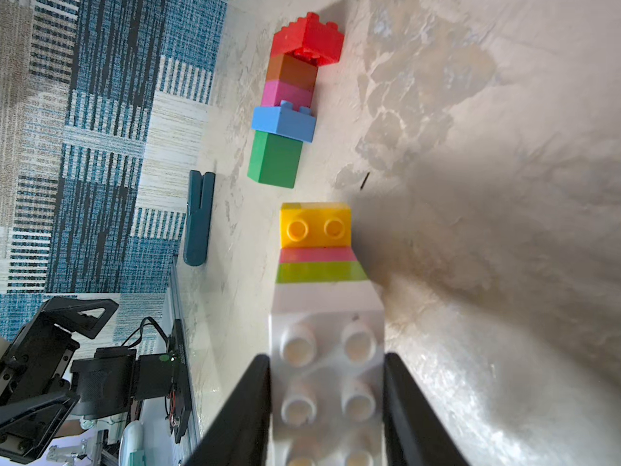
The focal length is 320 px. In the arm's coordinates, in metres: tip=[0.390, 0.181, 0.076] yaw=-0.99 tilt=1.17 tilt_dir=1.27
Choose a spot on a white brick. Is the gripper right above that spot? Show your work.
White brick: pixel (326, 381)
Where the gripper would land: (328, 377)
Error right in the picture: about 0.007 m
Error up in the picture: about 0.000 m
Picture right, in the arm's axes = (cos(yaw), sin(yaw)) = (cos(-0.99), sin(-0.99)) = (0.549, -0.836)
Picture up, in the arm's axes = (-sin(yaw), cos(yaw)) = (0.836, 0.549)
Move = error right * picture right + error up * picture up = 0.007 * (0.549, -0.836) + 0.000 * (0.836, 0.549) = (0.004, -0.006) m
Goal = tip + move = (0.390, 0.181) + (0.004, -0.006) = (0.394, 0.175) m
Distance to move = sqrt(0.004^2 + (-0.006)^2) = 0.007 m
Lined up (within 0.02 m)? 0.007 < 0.02, so yes
